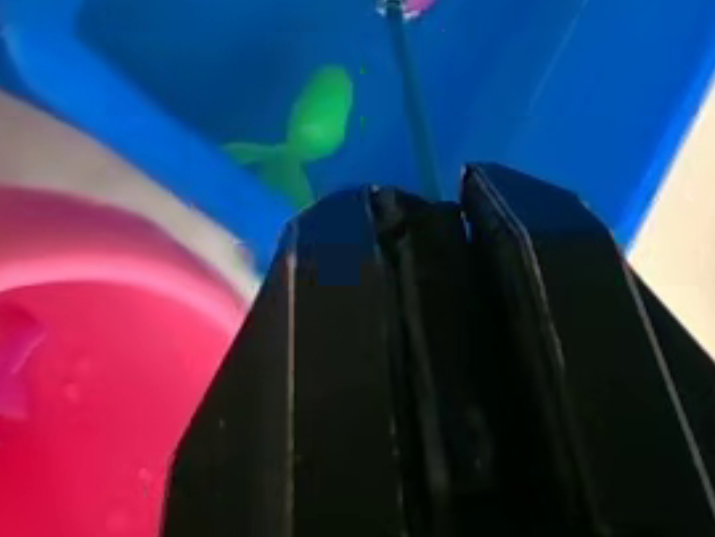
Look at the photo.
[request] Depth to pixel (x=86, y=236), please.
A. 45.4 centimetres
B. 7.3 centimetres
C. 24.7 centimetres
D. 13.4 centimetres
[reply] D
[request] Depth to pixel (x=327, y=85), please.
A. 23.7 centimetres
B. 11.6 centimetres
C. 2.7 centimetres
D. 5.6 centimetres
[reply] A
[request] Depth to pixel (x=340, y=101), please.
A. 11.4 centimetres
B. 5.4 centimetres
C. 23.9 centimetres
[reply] C
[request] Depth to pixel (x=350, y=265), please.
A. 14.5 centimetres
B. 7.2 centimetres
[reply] B
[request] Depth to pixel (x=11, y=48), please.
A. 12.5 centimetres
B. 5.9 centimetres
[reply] A
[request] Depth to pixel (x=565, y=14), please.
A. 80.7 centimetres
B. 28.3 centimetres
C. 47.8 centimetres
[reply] B
